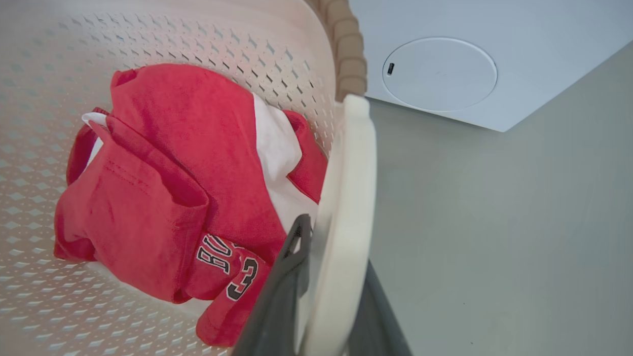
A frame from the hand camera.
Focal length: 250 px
The spot at (404, 290) from the spot at (179, 142), distance?
[1] 27.4 centimeters [2] 16.1 centimeters
Answer: [1]
the spot at (129, 91) further than 30 centimeters from cam
[1] Yes [2] No
Answer: [2]
Say which is more distant from the camera: the spot at (451, 138) or the spot at (179, 142).
[1] the spot at (179, 142) [2] the spot at (451, 138)
Answer: [2]
